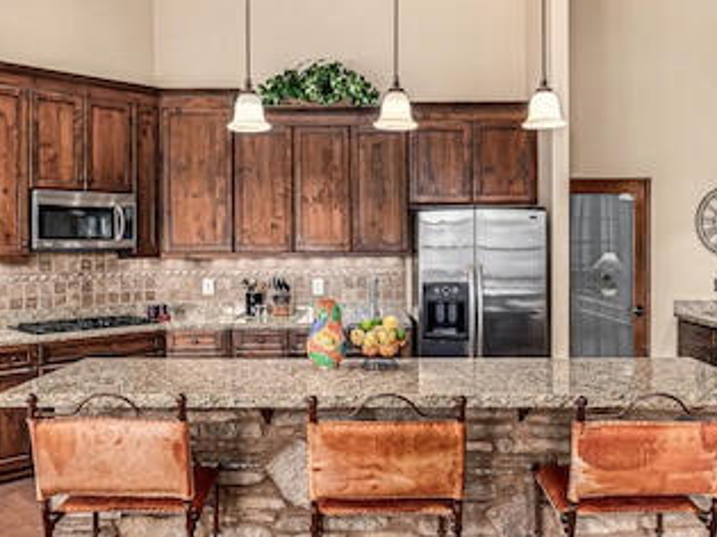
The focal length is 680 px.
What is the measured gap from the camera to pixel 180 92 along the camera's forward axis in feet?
17.1

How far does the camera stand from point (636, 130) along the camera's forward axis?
5563 mm

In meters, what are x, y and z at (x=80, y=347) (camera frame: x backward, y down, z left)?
(-4.54, 0.52, 1.84)

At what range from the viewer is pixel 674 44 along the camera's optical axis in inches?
218

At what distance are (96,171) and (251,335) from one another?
1.63m

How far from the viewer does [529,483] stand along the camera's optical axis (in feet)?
8.20

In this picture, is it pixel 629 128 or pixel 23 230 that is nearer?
pixel 23 230

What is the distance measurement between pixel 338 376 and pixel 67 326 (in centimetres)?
290

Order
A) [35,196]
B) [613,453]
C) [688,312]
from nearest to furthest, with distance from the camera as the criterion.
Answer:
[613,453] < [35,196] < [688,312]

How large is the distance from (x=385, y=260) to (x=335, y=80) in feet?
4.91

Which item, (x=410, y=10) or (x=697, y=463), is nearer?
(x=697, y=463)

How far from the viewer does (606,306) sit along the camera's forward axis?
219 inches

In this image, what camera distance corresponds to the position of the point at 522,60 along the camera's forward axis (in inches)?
219

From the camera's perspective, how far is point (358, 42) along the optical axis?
221 inches

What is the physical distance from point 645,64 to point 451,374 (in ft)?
13.5

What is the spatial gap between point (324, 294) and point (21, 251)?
2259 millimetres

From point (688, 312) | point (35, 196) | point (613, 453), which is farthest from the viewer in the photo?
point (688, 312)

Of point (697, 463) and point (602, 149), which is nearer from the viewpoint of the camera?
point (697, 463)

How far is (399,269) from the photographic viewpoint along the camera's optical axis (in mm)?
5618

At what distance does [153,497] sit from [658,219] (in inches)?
188

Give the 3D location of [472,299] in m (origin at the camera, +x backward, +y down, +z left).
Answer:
(-4.82, 0.21, -0.81)

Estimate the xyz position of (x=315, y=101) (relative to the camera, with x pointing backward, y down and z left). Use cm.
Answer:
(-516, -128, 33)

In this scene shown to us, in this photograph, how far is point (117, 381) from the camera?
2.51 m
